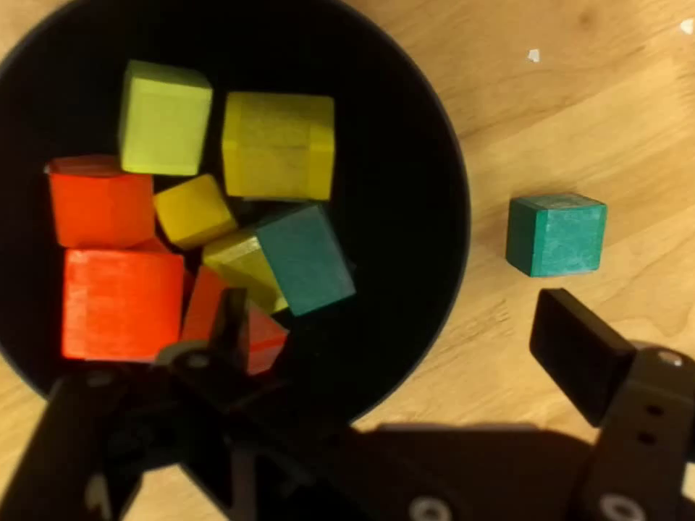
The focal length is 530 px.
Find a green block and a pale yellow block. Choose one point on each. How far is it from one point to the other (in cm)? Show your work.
Green block: pixel (307, 258), depth ≈ 20.7 cm
Pale yellow block: pixel (166, 126), depth ≈ 18.8 cm
Offset in the image plane ≈ 6.8 cm
Depth offset = 20.7 − 18.8 = 1.9 cm
Distance = √(offset in the image plane² + depth offset²) = √(6.8² + 1.9²) = 7.1 cm
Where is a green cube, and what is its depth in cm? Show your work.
Position in the image: (567, 237)
Opposite edges: (556, 194), (556, 276)
Size in pixels = 276 − 194 = 82 px
Physical size ≈ 3.8 cm
Depth = focal length × physical size ÷ size in pixels = 530 × 3.8 ÷ 82 = 24.6 cm
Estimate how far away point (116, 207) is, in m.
0.190
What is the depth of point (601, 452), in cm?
7.8
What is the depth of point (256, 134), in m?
0.191
